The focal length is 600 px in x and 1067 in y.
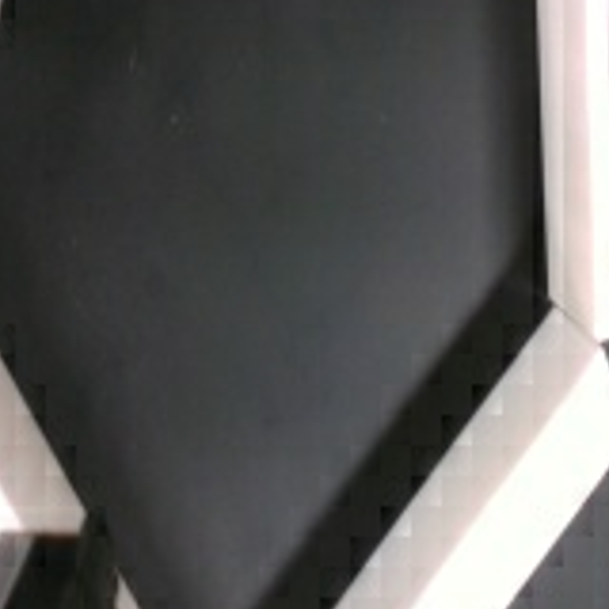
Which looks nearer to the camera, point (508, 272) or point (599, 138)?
point (599, 138)

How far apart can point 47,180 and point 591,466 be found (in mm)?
177

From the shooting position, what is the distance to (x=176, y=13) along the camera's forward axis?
7.28 inches

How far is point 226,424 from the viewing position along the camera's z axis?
20.3 cm

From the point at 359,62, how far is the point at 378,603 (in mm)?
100

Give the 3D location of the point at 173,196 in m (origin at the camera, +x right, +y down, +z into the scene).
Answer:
(-0.042, -0.019, 0.192)

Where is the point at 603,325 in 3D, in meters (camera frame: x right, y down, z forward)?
(0.090, 0.004, 0.179)

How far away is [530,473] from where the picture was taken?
18.7cm

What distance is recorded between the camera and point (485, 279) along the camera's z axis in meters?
0.21

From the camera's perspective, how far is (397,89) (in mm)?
194

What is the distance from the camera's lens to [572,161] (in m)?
0.18

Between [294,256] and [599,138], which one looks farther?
[294,256]

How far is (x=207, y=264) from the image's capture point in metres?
0.20

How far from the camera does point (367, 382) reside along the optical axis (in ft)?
0.68

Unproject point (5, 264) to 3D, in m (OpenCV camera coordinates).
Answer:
(-0.092, -0.007, 0.190)

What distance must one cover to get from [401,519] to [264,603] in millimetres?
50

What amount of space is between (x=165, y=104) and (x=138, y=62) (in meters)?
0.01

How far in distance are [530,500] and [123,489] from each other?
5.17 inches

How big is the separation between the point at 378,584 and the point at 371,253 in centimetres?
6.3

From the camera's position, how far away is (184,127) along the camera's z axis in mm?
189
